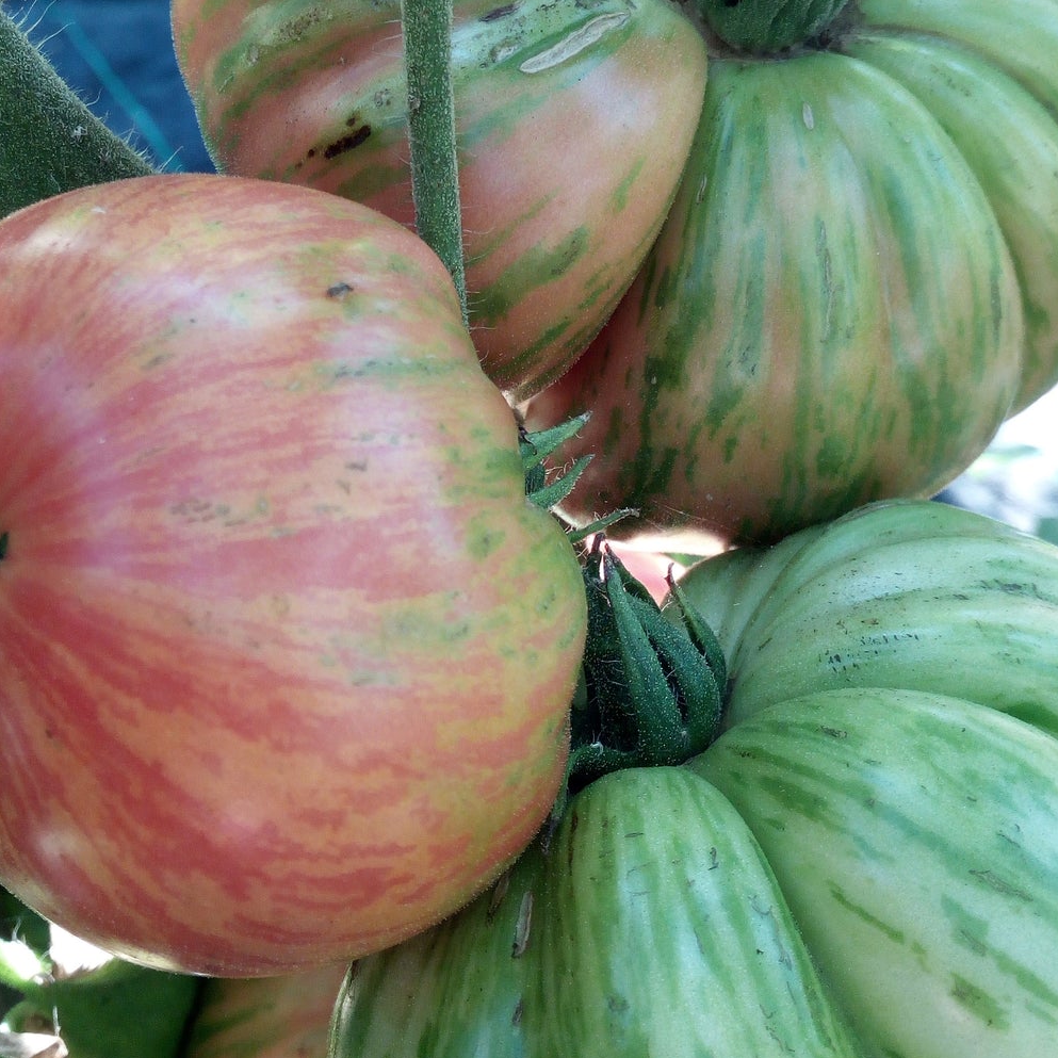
Quick one: depth of the tomato calyx at pixel (639, 678), in mm?
298 mm
Work out how far the fuzzy green stem at pixel (432, 91) is from the camera's viewpoint. Report lengths in mm.
278 mm
In this picture, how far from the camera is the green striped tomato at pixel (682, 144), in mm?
315 mm
